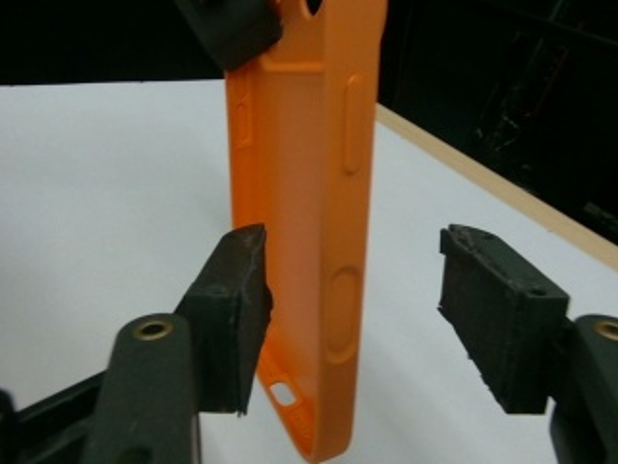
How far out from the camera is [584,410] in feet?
0.215

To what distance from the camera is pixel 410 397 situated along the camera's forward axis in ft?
0.733

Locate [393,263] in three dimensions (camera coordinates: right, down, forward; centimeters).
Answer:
(6.3, 2.4, 31.1)

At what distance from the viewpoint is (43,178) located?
0.315 metres

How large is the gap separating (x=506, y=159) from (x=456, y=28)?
0.754 m

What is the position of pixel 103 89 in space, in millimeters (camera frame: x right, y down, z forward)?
(-221, -153, 455)

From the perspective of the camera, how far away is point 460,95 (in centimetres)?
147.8

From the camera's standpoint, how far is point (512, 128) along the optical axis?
184.1 centimetres

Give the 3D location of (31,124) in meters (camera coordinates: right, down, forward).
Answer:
(-0.244, -0.095, 0.374)

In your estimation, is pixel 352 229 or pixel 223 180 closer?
pixel 352 229

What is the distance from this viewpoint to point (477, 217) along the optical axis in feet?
1.272

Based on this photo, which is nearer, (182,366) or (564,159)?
(182,366)

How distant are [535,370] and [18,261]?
275 millimetres

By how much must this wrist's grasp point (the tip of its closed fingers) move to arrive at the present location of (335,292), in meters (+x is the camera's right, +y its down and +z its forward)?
(-0.006, 0.008, -0.015)

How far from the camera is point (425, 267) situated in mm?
315

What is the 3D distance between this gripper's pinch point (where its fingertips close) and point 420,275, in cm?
20.7

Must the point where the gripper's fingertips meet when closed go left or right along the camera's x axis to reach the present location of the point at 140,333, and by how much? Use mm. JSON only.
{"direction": "left", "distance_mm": 37}

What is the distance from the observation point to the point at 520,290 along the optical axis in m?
0.072

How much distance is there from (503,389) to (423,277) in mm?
233

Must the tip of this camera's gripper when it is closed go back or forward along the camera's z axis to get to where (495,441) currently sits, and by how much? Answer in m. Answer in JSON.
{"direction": "forward", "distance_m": 0.099}

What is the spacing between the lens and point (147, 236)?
287 millimetres

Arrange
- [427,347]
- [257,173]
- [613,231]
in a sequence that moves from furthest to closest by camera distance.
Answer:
[613,231] → [427,347] → [257,173]

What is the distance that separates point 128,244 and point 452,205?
0.933 feet

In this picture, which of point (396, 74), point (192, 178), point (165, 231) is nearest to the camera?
point (165, 231)

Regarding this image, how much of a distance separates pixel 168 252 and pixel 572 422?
0.251 meters

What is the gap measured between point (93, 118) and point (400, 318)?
13.22 inches

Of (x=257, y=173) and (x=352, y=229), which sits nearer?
(x=352, y=229)
